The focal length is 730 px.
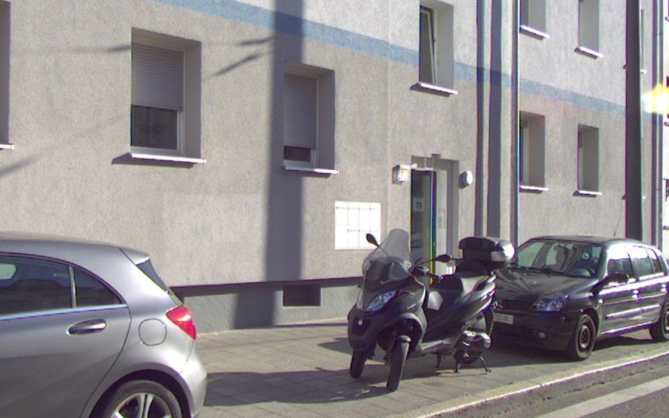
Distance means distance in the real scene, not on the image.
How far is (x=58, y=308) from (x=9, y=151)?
4.01 metres

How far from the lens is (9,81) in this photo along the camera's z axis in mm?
7381

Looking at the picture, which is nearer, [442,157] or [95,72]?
[95,72]

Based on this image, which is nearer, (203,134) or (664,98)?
(203,134)

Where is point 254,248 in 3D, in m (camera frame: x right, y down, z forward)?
(-1.10, 0.51, 9.86)

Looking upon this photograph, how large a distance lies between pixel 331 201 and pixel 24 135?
15.8 ft

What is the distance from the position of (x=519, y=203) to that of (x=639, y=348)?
4901 mm

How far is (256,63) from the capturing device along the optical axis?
32.5ft

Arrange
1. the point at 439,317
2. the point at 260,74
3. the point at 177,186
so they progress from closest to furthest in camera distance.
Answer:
1. the point at 439,317
2. the point at 177,186
3. the point at 260,74

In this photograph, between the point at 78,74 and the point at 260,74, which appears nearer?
the point at 78,74

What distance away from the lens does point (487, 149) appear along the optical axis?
14.2 metres

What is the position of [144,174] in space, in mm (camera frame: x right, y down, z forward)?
(-2272, -401, 8587)

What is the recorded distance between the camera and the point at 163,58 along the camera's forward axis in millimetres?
9234

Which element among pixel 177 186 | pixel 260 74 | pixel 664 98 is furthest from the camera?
pixel 664 98

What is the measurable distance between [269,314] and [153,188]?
2595 mm

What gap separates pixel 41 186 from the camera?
7586 mm

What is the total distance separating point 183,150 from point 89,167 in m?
1.67

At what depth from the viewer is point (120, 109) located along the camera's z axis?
27.4ft

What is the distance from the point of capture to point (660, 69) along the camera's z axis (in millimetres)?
20196

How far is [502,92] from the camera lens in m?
14.5

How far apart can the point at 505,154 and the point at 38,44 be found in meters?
9.51

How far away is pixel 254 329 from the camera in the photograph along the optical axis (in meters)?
9.61

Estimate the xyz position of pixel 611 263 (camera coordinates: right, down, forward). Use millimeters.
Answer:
(3734, 709, 10585)
